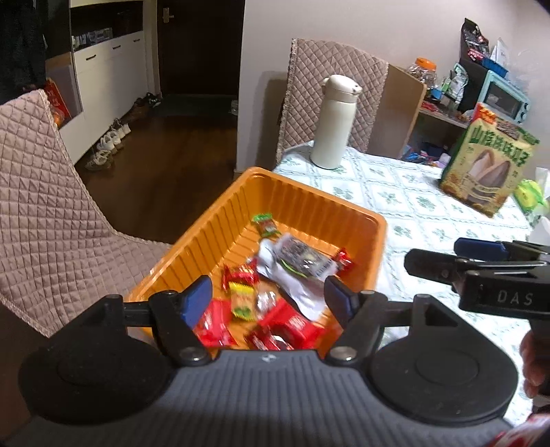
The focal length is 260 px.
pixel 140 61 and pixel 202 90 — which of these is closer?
pixel 140 61

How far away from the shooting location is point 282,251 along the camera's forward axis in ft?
1.064

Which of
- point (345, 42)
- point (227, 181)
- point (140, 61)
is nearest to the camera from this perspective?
point (345, 42)

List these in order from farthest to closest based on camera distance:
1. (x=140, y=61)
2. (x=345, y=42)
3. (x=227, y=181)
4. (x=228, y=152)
(x=140, y=61)
(x=228, y=152)
(x=227, y=181)
(x=345, y=42)

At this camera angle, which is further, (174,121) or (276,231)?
(174,121)

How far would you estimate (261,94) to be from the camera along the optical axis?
4.041 ft

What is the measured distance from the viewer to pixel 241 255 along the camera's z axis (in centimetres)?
33.9

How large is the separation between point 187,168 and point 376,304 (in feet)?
5.728

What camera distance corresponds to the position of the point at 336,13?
89.1 cm

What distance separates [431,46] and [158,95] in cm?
273.3

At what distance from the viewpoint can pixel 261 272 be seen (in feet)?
1.012

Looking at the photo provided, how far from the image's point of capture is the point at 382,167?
0.541 m

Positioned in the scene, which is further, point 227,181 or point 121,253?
point 227,181

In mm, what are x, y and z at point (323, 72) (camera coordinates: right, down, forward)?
(233, -608, 936)

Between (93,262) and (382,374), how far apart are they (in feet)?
2.599

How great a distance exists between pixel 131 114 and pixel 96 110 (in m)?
0.527

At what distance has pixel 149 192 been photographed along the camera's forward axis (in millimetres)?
1482

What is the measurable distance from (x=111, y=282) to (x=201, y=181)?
107.0 cm

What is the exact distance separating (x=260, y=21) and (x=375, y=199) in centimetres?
104.8

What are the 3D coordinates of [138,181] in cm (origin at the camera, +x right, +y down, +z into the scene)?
(-87.4, -24.6, 155.9)

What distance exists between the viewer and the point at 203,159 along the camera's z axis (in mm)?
1771

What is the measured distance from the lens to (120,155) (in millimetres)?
1750

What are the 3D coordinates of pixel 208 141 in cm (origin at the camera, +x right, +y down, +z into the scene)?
(-47.9, -60.5, 194.8)
